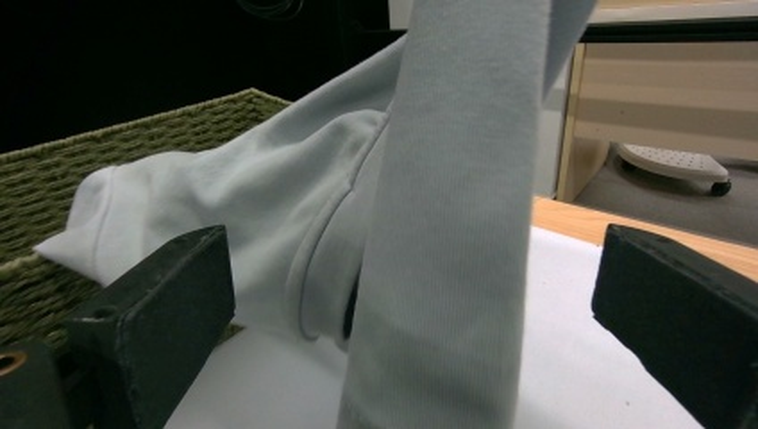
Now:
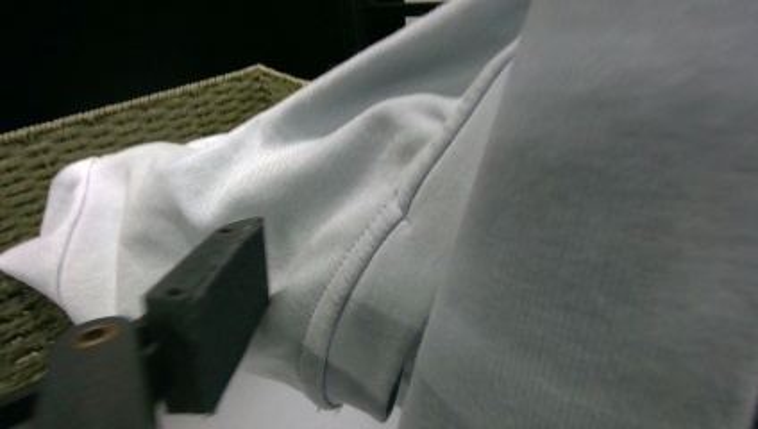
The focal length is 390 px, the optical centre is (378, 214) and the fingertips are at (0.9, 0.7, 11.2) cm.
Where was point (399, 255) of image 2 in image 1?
[348, 213]
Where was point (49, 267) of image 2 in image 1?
[85, 248]
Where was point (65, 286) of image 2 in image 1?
[100, 262]
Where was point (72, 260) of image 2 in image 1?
[104, 242]
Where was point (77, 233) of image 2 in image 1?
[107, 222]
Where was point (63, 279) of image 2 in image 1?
[98, 257]
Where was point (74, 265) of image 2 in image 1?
[106, 246]
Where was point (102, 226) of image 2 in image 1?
[127, 216]
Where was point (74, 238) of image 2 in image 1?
[105, 226]
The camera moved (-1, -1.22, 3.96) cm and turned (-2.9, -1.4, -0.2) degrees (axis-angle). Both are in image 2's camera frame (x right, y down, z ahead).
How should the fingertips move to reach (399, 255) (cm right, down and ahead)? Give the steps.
Match in image 1: (348, 213)
Lens distortion: small
Without the rotation = (348, 213) rotated by (2.9, 1.4, 0.2) degrees = (358, 193)
Disparity in y = 193 - 255 = -62 px
Pixels from centre = 193 - 214 = -21 px
Depth = (focal length * move down - pixels from centre * move ahead) / disparity = (390 * (-1.22) - (-21) * 3.96) / (-62) = (-475.8 - (-83.16)) / (-62) = -392.64 / (-62) = 6.3 cm
Right of the camera = (x - centre x) * depth / focal length = (399 - 378) * 6.3 / 390 = 0.3 cm
Down from the camera = (y - centre y) * depth / focal length = (255 - 214) * 6.3 / 390 = 0.7 cm
Offset = (right, down, depth) - fingertips = (0.3, 0.7, 6.3) - (0.9, 0.7, 11.2) = (-0.6, 0.0, -4.9) cm
Between the fingers? maybe
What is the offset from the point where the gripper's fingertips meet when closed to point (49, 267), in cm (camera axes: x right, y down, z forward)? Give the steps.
Match in image 1: (85, 248)
Lens distortion: small
Without the rotation = (85, 248) rotated by (2.9, 1.4, 0.2) degrees = (100, 227)
Disparity in x = 100 - 49 = 51 px
Pixels from centre = 100 - 378 = -278 px
Depth = (focal length * move right - pixels from centre * move ahead) / disparity = (390 * (-1) - (-278) * 3.96) / 51 = (-390 - (-1100.88)) / 51 = 710.88 / 51 = 13.9 cm
Right of the camera ~ -11.9 cm
Down from the camera ~ 1.9 cm
Offset = (right, down, depth) - fingertips = (-11.9, 1.9, 13.9) - (0.9, 0.7, 11.2) = (-12.8, 1.2, 2.7) cm
Between the fingers? no
